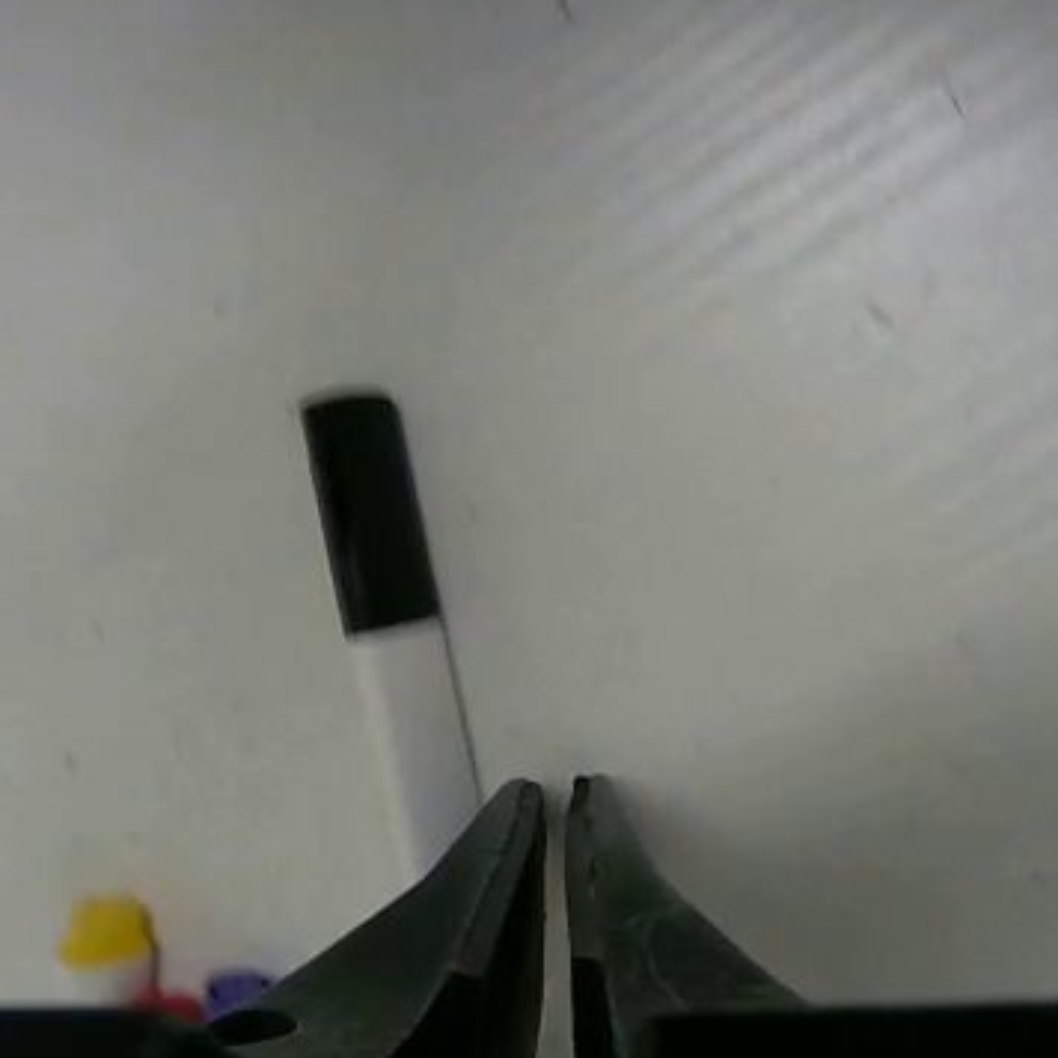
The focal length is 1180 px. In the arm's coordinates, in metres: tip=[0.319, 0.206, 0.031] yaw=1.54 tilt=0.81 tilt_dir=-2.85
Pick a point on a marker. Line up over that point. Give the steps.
Marker: pixel (352, 432)
Spot straight below the gripper: (571, 794)
Error right in the image ≈ -0.027 m
Error up in the image ≈ 0.046 m
Image right, in the arm's axes = (cos(yaw), sin(yaw)) = (cos(1.54), sin(1.54)) = (0.031, 1.000)
Image up, in the arm's axes = (-sin(yaw), cos(yaw)) = (-1.000, 0.031)
Move = error right × image right + error up × image up = -0.027 × (0.031, 1.000) + 0.046 × (-1.000, 0.031) = (-0.047, -0.026) m
New position = tip + move = (0.319, 0.206) + (-0.047, -0.026) = (0.272, 0.180) m
Length of the move = √((-0.047)² + (-0.026)²) = 0.054 m
Lined up already (within 0.02 m)? 0.054 ≥ 0.02, so no
